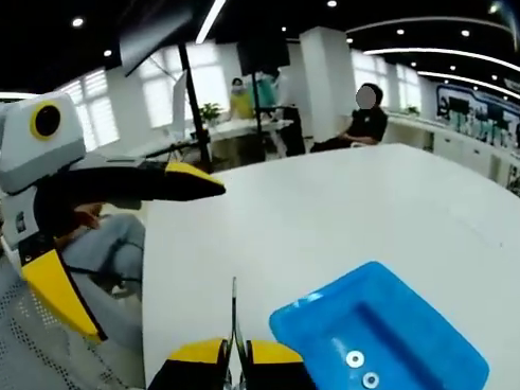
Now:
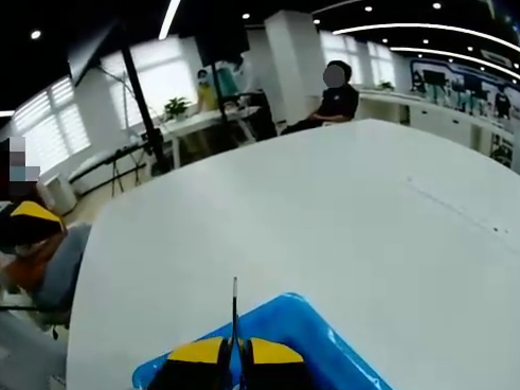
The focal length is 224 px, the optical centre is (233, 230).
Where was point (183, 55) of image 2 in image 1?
[219, 61]
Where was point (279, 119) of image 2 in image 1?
[307, 134]
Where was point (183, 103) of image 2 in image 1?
[216, 109]
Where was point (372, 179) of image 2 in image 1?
[405, 197]
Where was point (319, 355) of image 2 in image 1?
[392, 306]
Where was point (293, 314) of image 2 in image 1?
[376, 275]
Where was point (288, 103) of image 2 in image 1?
[316, 119]
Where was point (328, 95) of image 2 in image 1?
[359, 116]
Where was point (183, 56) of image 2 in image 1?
[219, 62]
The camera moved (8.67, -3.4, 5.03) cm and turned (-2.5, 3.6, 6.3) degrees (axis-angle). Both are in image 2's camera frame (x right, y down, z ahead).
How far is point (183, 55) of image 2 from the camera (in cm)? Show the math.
Match in image 1: (219, 61)
Lens distortion: too large to triangulate
Depth ≈ 308.7 cm
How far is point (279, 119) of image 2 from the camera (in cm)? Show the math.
Match in image 1: (307, 134)
Lens distortion: too large to triangulate
Depth ≈ 409.8 cm
